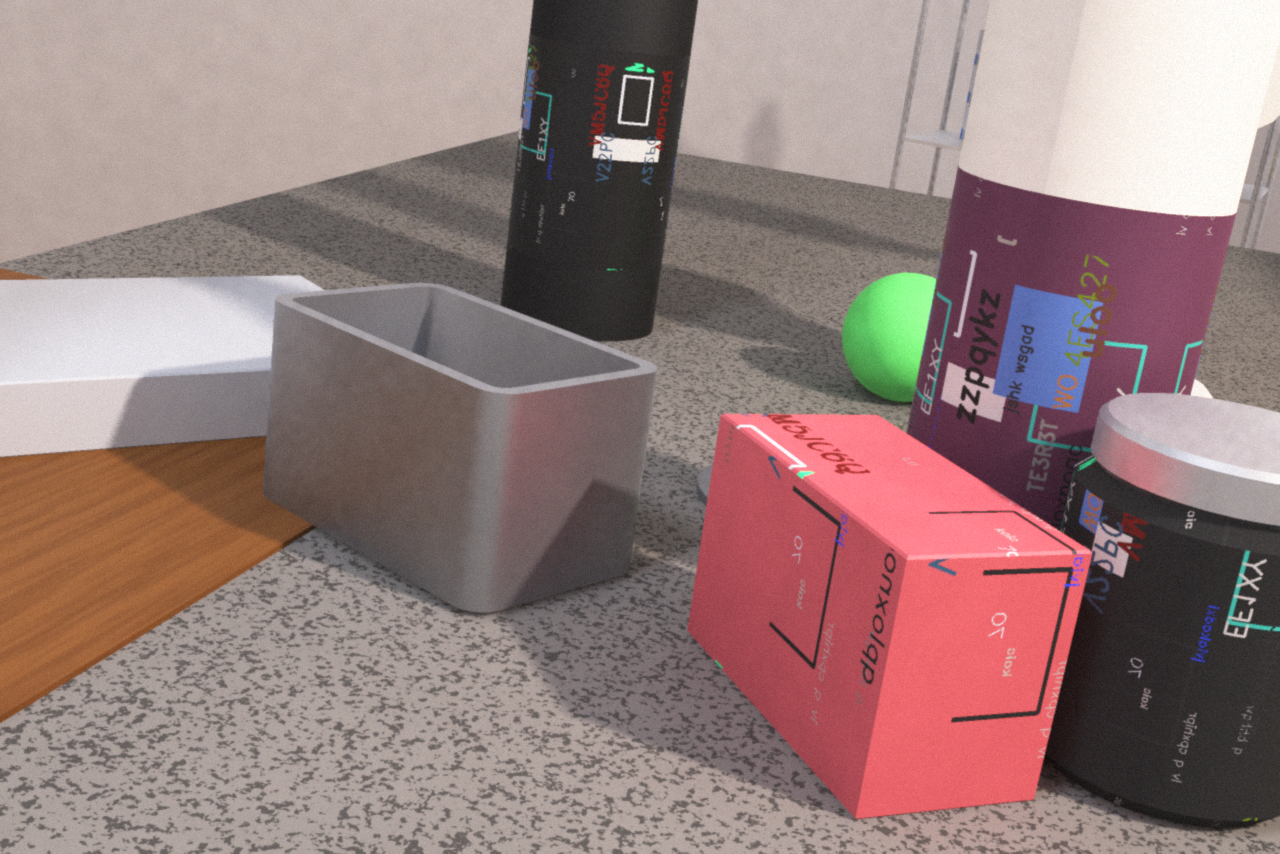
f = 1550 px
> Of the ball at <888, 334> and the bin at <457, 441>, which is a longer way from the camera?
The ball
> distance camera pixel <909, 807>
41.3 cm
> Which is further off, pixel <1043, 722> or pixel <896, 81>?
Pixel <896, 81>
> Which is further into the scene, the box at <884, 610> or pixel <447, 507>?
Pixel <447, 507>
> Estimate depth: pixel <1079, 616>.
43.2 cm
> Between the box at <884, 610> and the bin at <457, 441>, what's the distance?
15.5 cm
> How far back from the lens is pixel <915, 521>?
41.1 cm
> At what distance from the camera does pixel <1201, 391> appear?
77.2 cm
